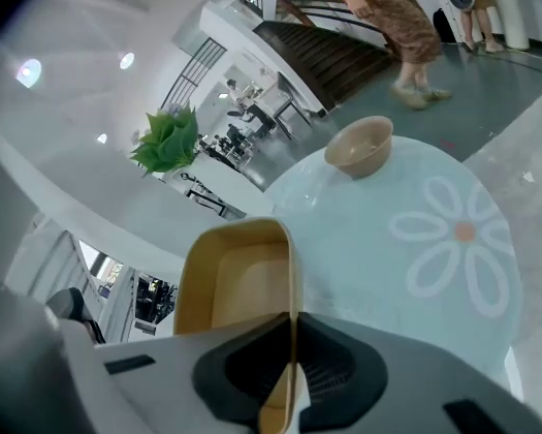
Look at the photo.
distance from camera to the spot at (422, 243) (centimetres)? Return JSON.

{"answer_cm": 11.3}

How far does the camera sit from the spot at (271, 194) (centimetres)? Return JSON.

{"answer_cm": 46.1}

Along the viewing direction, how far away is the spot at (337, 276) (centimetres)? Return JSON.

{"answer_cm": 17.4}

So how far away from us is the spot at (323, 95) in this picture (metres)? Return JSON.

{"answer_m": 1.654}

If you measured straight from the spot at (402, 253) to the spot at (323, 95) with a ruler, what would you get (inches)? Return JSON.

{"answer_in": 88.6}

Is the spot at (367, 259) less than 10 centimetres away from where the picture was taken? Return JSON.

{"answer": false}

